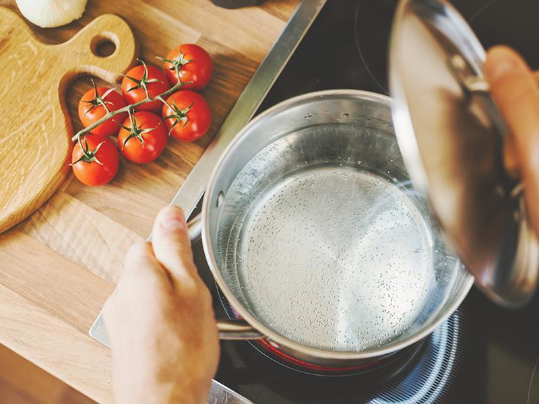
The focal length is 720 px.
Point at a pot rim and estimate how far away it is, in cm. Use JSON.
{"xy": [252, 317], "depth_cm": 46.3}
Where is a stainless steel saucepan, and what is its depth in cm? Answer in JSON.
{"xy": [325, 233], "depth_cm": 60.6}
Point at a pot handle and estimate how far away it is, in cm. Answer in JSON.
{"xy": [224, 324], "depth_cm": 47.5}
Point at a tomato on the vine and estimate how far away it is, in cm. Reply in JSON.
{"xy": [100, 108], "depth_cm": 57.8}
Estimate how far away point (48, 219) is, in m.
0.580
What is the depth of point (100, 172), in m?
0.564
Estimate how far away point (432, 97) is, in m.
0.417
